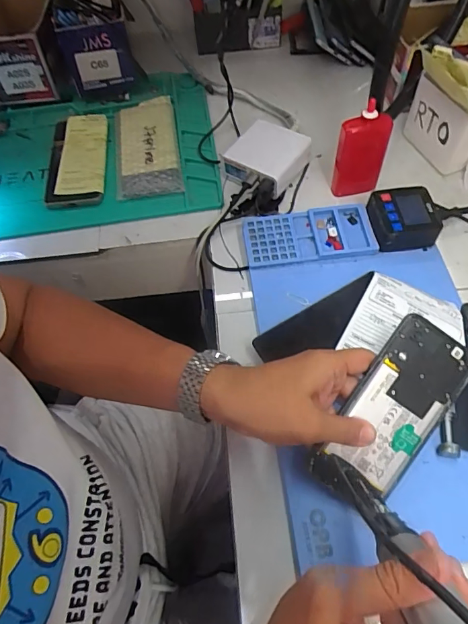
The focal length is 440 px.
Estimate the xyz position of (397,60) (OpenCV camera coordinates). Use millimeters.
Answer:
(219, -337, 592)

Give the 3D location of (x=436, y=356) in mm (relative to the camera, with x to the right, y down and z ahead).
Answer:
(172, 37, 374)

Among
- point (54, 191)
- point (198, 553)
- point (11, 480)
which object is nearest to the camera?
point (11, 480)

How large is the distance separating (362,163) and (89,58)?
0.432 metres

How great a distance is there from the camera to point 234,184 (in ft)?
1.975

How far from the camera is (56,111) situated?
27.00 inches

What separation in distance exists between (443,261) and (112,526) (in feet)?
1.454

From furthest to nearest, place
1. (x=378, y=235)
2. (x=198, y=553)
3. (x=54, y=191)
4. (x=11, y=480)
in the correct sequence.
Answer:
(x=198, y=553), (x=54, y=191), (x=378, y=235), (x=11, y=480)

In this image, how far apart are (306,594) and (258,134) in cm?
52.9

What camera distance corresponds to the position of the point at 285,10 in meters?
0.817

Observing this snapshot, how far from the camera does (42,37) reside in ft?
2.076

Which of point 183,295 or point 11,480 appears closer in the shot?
point 11,480

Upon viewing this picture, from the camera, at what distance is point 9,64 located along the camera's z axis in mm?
650

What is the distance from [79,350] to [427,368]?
0.308 meters

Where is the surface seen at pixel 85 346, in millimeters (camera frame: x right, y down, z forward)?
(-136, 32, 402)

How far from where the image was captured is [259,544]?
38.1 cm

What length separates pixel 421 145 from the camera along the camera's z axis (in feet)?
1.937

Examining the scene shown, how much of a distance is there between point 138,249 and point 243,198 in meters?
0.149

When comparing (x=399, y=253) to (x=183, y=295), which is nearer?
(x=399, y=253)

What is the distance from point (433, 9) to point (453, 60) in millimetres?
238

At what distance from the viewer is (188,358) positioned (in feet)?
1.237

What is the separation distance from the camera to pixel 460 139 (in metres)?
0.540

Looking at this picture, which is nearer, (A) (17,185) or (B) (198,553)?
(A) (17,185)
